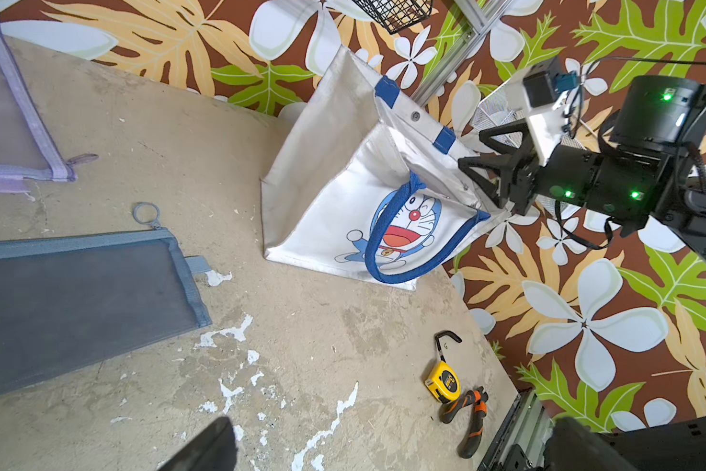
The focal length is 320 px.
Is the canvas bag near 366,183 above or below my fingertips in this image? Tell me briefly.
The canvas bag near 366,183 appears above the fingertips in the image.
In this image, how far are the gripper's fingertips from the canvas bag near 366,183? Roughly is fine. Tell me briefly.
Approximately 33 centimeters.
